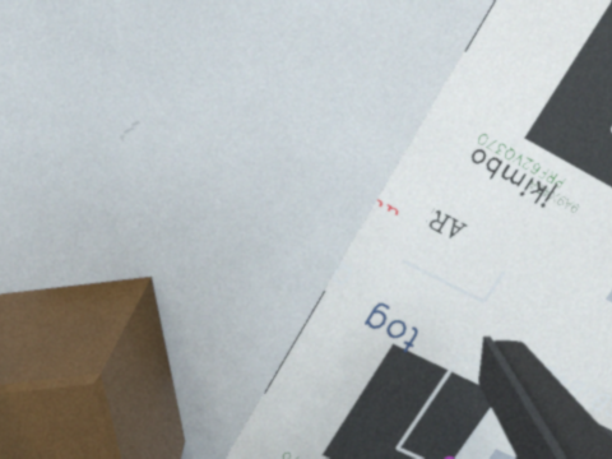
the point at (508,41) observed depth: 13.7 cm
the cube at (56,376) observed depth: 11.0 cm
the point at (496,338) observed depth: 15.8 cm
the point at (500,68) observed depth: 13.8 cm
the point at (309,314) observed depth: 15.5 cm
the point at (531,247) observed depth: 15.1 cm
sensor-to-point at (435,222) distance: 14.9 cm
